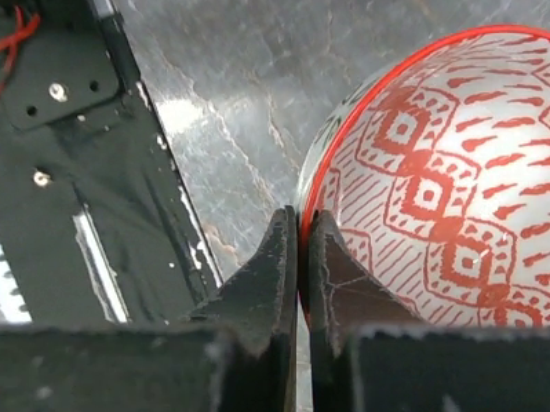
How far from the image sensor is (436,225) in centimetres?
18.6

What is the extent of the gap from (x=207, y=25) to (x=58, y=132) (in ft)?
0.368

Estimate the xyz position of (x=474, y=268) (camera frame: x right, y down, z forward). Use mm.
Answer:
(71, 22, 187)

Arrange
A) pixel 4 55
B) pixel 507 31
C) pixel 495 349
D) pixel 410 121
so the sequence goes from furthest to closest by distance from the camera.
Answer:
pixel 4 55
pixel 410 121
pixel 507 31
pixel 495 349

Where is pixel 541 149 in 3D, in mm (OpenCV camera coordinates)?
(94, -20, 183)

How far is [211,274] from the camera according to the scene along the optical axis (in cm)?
33.6

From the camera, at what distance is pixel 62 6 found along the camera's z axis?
1.075ft

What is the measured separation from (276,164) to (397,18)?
120mm

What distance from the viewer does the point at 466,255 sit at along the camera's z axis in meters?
0.188

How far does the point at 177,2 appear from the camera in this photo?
332 millimetres

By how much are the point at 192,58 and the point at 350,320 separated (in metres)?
0.284

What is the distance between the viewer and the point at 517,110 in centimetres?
17.7

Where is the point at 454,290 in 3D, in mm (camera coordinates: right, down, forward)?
(62, 29, 185)

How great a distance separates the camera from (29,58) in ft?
1.080

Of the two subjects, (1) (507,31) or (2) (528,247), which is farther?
(2) (528,247)

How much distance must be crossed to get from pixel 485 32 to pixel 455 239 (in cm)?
7.4

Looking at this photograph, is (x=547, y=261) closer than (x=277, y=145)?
Yes

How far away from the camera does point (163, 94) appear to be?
335 mm

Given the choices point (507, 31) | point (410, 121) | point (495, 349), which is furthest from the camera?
point (410, 121)

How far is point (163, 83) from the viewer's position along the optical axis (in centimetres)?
33.4

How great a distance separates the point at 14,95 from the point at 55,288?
0.390 feet

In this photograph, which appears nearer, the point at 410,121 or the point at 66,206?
the point at 410,121
